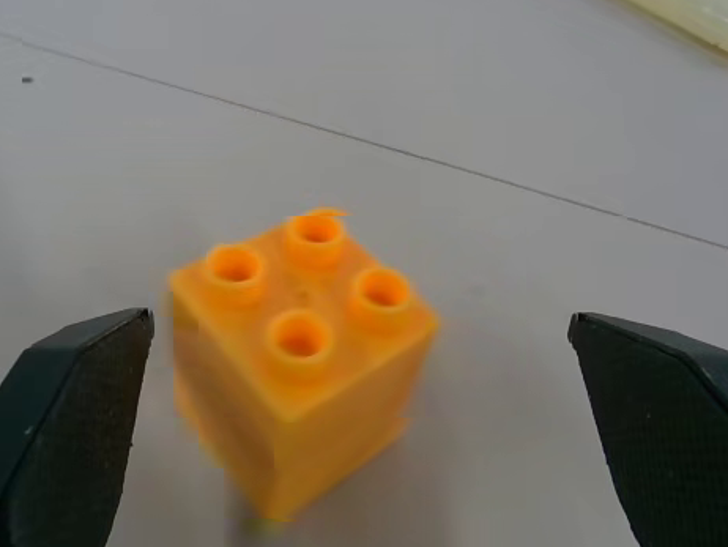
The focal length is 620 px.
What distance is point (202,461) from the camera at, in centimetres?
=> around 11.8 centimetres
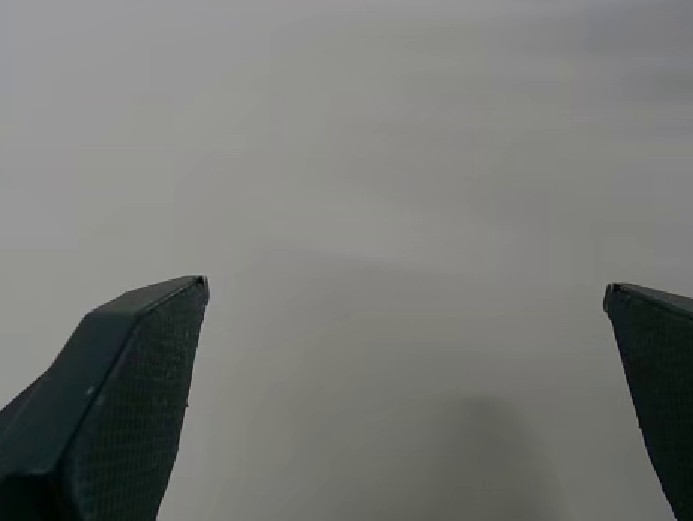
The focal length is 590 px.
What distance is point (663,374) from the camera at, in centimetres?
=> around 8.1 centimetres
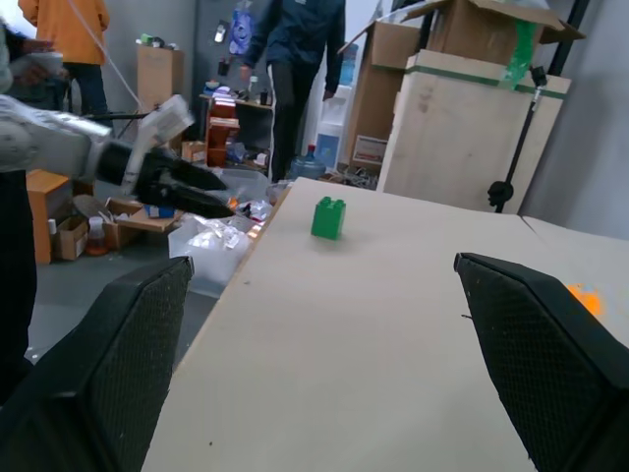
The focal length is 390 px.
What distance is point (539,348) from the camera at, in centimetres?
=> around 7.0 centimetres
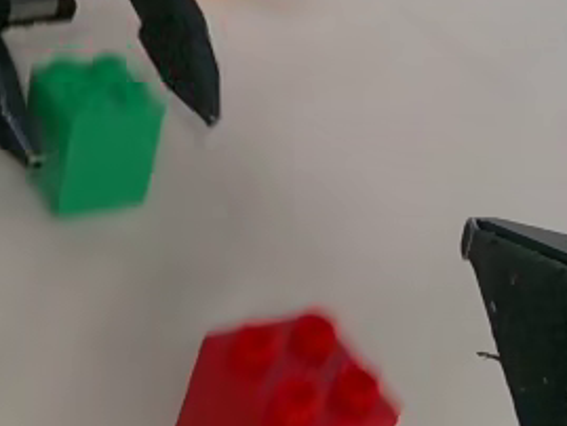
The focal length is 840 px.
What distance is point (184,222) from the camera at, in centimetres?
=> around 26.9 centimetres
